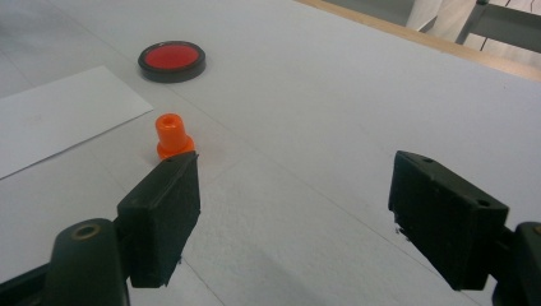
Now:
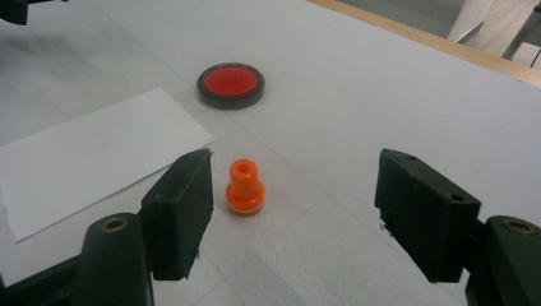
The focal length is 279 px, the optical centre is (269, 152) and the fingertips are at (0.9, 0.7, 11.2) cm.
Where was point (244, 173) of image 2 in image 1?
[168, 124]
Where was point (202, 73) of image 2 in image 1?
[143, 50]
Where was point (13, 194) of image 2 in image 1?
out of view
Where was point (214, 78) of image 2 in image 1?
[155, 54]
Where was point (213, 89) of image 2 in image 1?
[154, 64]
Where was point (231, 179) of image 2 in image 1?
[158, 133]
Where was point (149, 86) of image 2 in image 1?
[91, 64]
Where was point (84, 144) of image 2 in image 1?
[18, 118]
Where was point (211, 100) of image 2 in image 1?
[151, 74]
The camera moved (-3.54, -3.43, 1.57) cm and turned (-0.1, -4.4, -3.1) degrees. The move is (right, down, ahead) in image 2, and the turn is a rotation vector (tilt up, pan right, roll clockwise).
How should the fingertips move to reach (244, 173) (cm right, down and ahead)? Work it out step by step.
In image 1: (168, 124)
Lens distortion: small
Without the rotation = (168, 124) rotated by (0.1, 4.4, 3.1) degrees = (193, 119)
Disparity in y = 119 - 173 = -54 px
Pixels from centre = 119 - 152 = -33 px
Depth = (focal length * move down - pixels from centre * move ahead) / disparity = (279 * (-3.43) - (-33) * 1.57) / (-54) = (-956.97 - (-51.81)) / (-54) = -905.16 / (-54) = 16.8 cm
Right of the camera = (x - centre x) * depth / focal length = (244 - 269) * 16.8 / 279 = -1.5 cm
Down from the camera = (y - centre y) * depth / focal length = (173 - 152) * 16.8 / 279 = 1.3 cm
From the fingertips = (right, down, depth) - fingertips = (-1.5, 1.3, 16.8) - (0.9, 0.7, 11.2) = (-2.4, 0.6, 5.6) cm
If I closed now, would that point be between the fingertips? no
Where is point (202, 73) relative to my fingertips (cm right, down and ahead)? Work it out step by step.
In image 1: (143, 50)
Lens distortion: small
Without the rotation = (143, 50) rotated by (0.1, 4.4, 3.1) degrees = (173, 47)
Disparity in x = 173 - 202 = -29 px
Pixels from centre = 173 - 269 = -96 px
Depth = (focal length * move right - pixels from centre * move ahead) / disparity = (279 * (-3.54) - (-96) * 1.57) / (-29) = (-987.66 - (-150.72)) / (-29) = -836.94 / (-29) = 28.9 cm
Right of the camera: about -7.1 cm
Down from the camera: about -8.3 cm
From the fingertips = (right, down, depth) - fingertips = (-7.1, -8.3, 28.9) - (0.9, 0.7, 11.2) = (-8.0, -9.0, 17.7) cm
If I closed now, would that point be between the fingertips? no
